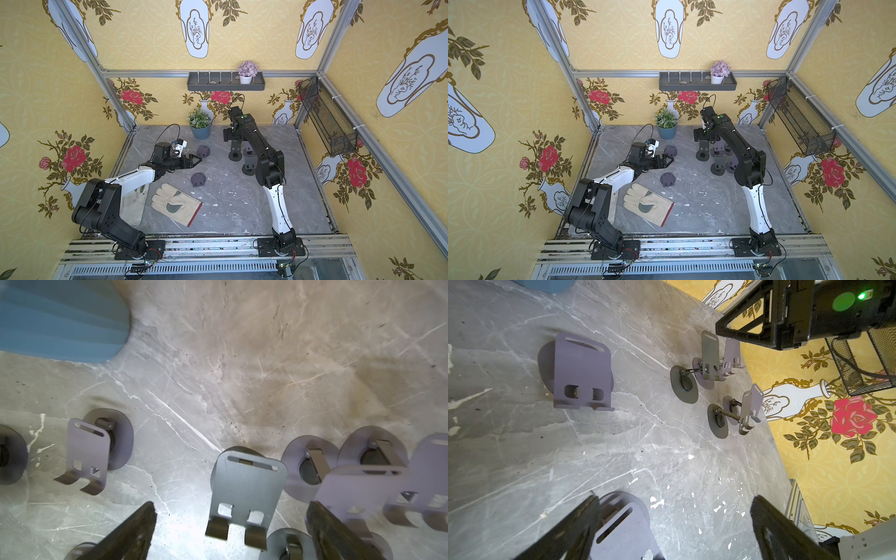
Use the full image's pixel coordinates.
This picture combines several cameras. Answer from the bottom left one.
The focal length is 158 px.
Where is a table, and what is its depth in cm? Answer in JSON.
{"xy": [266, 352], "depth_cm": 21.2}
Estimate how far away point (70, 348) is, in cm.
16.4
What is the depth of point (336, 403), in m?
0.208
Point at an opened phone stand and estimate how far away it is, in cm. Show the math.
Pixel: (247, 488)
Opposite edges: (210, 487), (276, 506)
Apparent size = sqrt((276 - 210)^2 + (506 - 487)^2) = 69 px
Actual size ≈ 6.1 cm
Distance from the camera = focal length * actual size / apparent size = 158 * 6.1 / 69 = 14.0 cm
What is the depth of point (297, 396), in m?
0.211
